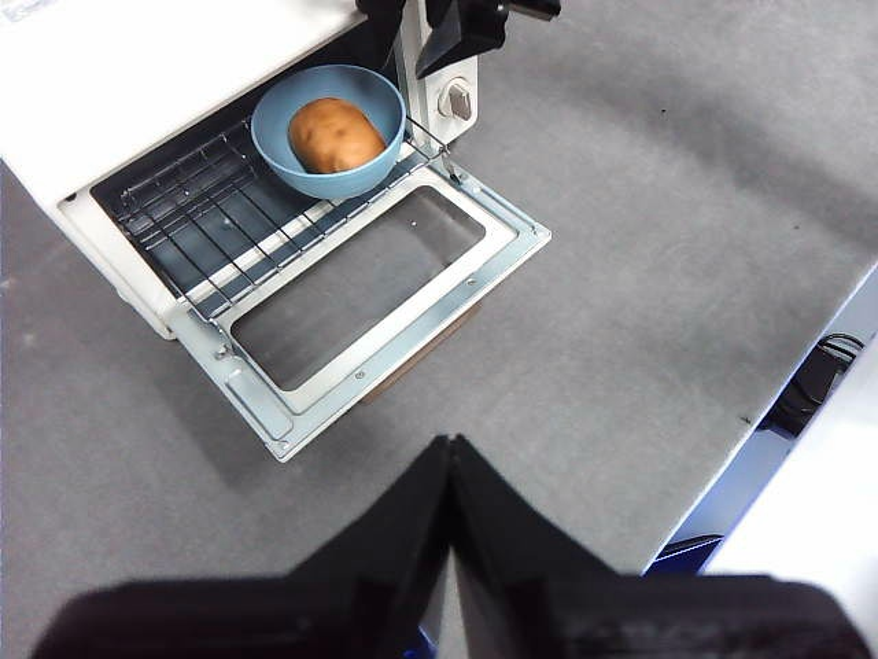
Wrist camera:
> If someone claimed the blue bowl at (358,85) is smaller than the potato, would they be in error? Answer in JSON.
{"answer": "yes"}
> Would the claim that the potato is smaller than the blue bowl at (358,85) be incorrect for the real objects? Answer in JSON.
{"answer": "no"}
